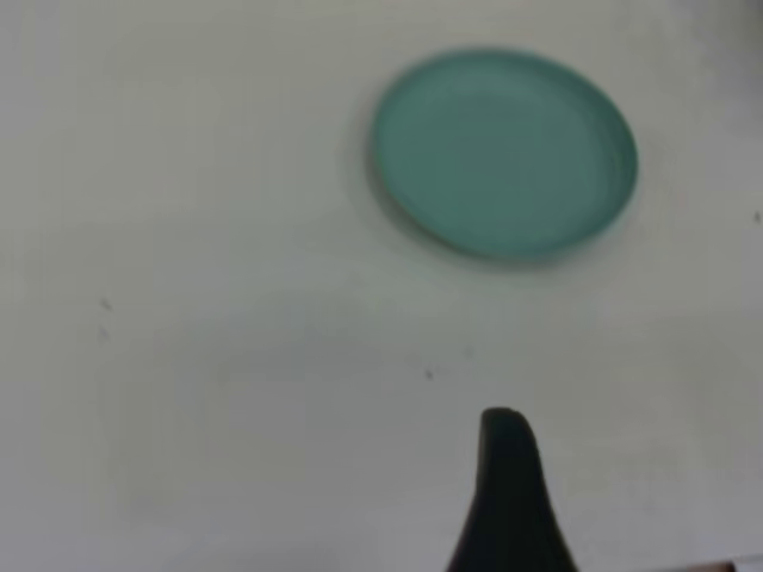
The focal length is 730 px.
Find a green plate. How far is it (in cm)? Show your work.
Pixel: (502, 149)
Endpoints: (372, 154), (636, 154)
Size in the image = 636 - 372 = 264 px
Actual size: about 19.3 cm
Depth = focal length * actual size / size in the image = 730 * 19.3 / 264 = 53.4 cm
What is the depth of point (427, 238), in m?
0.507
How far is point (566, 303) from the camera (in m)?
0.495
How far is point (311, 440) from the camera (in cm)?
43.5
